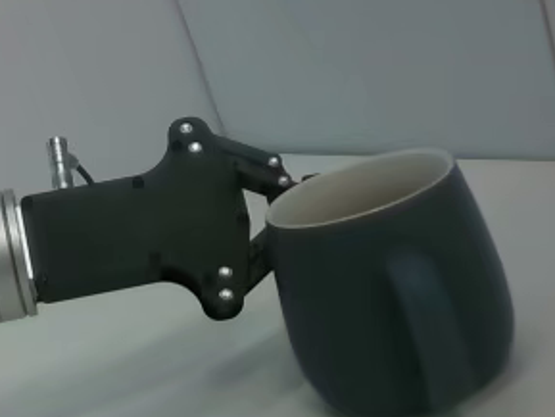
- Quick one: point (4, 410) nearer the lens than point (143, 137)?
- yes
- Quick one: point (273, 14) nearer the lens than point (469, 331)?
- no
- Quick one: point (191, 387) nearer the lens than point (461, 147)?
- yes
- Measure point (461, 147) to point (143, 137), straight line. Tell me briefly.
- Going straight from point (461, 147) to point (143, 137) covers 0.317 m.
